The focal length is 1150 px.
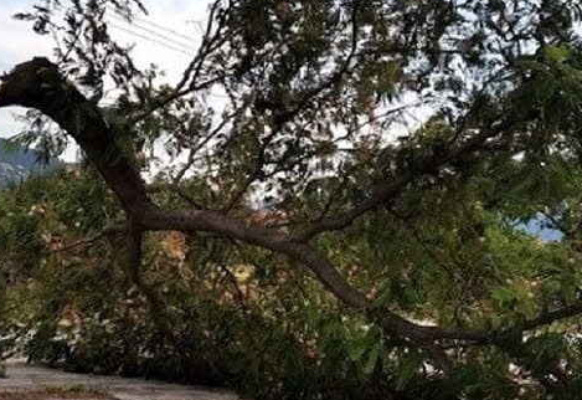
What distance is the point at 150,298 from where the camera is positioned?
11496 millimetres

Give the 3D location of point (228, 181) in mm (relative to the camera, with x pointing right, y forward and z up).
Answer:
(-609, 11286, 176)

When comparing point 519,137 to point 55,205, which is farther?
point 55,205

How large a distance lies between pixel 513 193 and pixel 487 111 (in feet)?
2.85

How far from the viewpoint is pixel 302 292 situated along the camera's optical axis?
11.1 m

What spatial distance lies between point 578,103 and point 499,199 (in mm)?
1451

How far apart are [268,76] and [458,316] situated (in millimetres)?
2801

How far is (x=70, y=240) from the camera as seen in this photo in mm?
11021

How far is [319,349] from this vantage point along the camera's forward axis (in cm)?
1040

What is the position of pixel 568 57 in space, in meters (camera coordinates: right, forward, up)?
(2.01, 8.53, 1.03)

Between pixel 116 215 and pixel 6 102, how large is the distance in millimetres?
2278

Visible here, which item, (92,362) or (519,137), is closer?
(519,137)

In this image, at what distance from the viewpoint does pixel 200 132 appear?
431 inches

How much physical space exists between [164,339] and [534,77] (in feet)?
16.2

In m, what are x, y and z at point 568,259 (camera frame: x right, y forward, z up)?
(2.14, 9.01, -0.46)

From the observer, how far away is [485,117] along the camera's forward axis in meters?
9.45

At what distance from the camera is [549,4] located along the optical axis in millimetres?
9271

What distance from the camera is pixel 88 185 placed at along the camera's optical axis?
1109cm

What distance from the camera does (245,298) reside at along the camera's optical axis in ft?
37.2

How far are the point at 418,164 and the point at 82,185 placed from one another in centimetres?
335
